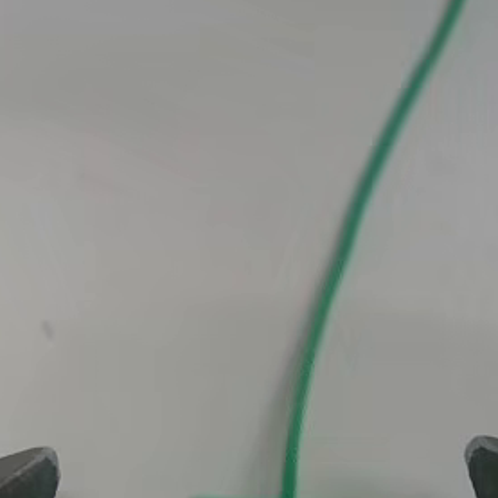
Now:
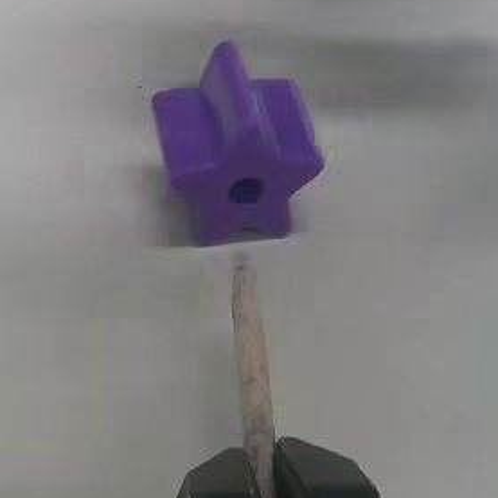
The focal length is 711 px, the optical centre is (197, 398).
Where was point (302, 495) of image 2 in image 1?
on the gripper
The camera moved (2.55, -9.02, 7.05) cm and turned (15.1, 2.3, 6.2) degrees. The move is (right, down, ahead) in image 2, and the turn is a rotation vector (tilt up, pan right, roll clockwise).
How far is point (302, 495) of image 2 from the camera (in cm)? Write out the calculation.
Match in image 1: it moves with the camera, so can't triangulate
Depth by eye ~ 7.5 cm
